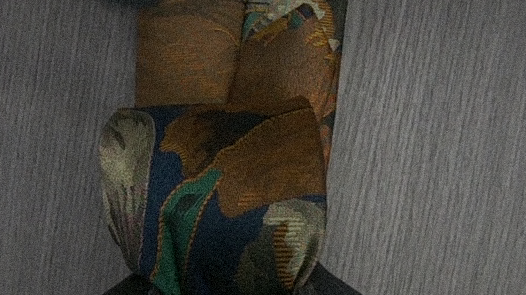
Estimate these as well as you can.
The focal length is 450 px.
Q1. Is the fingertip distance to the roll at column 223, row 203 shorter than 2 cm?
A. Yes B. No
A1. B

